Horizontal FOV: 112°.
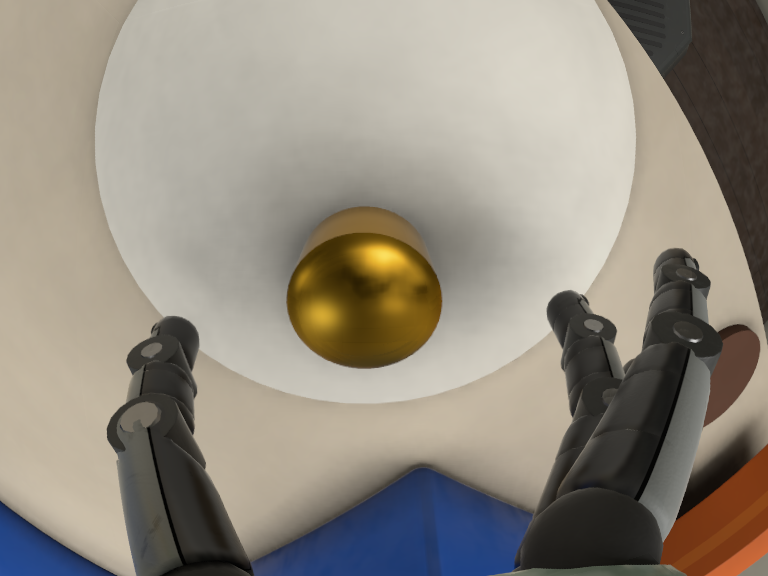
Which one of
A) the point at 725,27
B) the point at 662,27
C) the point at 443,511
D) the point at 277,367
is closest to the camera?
the point at 277,367

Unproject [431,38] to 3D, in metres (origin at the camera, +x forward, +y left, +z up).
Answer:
(0.131, -0.018, 0.097)

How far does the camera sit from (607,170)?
155mm

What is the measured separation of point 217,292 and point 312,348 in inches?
2.47

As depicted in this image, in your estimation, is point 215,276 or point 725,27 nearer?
point 215,276

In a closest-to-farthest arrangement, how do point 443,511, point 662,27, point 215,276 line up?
point 215,276
point 443,511
point 662,27

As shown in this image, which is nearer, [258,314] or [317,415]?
[258,314]

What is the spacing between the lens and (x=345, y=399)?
0.694 ft

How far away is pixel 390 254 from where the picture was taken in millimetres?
131

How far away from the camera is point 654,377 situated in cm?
5.4

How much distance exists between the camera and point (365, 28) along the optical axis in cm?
12.8

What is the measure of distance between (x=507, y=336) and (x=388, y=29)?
15.4 centimetres

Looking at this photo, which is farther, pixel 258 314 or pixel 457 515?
pixel 457 515

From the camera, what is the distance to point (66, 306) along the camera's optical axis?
7.72 inches

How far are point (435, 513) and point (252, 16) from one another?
28.4cm

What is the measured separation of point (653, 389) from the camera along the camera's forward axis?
0.169 ft

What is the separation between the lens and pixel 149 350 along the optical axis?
109 mm

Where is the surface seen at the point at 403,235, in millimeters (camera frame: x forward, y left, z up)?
(140, -7, 19)

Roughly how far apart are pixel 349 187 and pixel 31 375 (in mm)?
303

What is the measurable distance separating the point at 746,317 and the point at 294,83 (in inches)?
13.88

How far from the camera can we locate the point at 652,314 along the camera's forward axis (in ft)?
0.261

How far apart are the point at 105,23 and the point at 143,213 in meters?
0.103

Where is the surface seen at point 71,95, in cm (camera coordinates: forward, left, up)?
(14.1, 16.2, 10.0)
